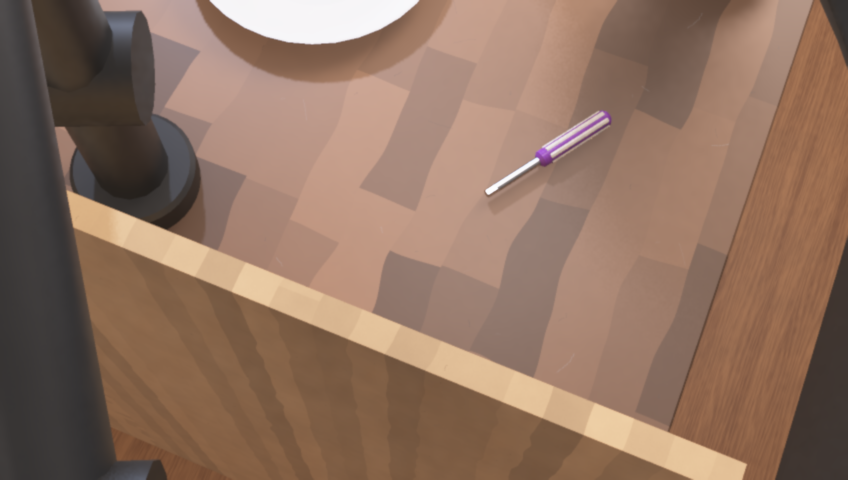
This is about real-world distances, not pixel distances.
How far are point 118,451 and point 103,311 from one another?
2.843 ft

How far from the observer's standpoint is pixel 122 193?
928 mm

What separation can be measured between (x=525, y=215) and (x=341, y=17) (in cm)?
24.6

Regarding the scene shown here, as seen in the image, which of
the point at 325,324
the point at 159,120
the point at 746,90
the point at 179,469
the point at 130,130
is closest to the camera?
the point at 325,324

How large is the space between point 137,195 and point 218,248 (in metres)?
0.080

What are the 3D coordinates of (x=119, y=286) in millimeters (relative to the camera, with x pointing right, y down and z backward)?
(-211, 32, -797)

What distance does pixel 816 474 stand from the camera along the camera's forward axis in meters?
1.513

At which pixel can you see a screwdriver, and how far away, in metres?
[557,148], 0.985 metres

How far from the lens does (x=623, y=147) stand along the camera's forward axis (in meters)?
1.004

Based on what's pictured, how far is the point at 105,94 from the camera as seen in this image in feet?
2.519

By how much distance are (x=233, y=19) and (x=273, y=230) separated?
0.645 ft

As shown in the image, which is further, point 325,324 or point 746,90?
point 746,90

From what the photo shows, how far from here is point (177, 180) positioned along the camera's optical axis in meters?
0.946

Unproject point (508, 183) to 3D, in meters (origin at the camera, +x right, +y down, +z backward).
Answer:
(0.072, -0.048, -0.978)

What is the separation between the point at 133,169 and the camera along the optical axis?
89.2cm

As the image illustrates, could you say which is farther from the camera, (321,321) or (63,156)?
(63,156)

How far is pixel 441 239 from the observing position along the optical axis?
3.182ft

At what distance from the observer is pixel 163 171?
939 mm
